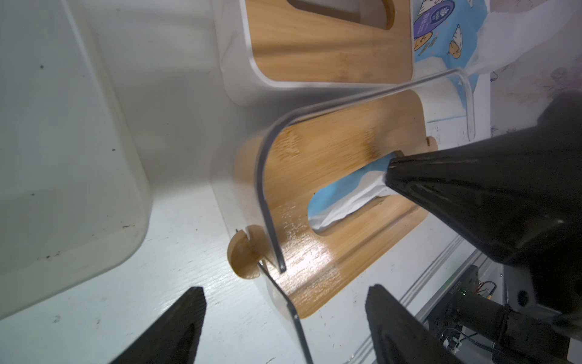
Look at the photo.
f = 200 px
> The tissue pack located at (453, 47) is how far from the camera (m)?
0.230 metres.
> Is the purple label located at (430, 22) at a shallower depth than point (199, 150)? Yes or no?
No.
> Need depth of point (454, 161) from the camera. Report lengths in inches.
4.5 inches.
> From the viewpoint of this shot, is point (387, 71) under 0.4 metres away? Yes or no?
Yes.
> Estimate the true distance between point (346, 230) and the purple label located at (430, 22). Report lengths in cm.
28.7 centimetres.
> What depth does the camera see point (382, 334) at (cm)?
8.2 centimetres.
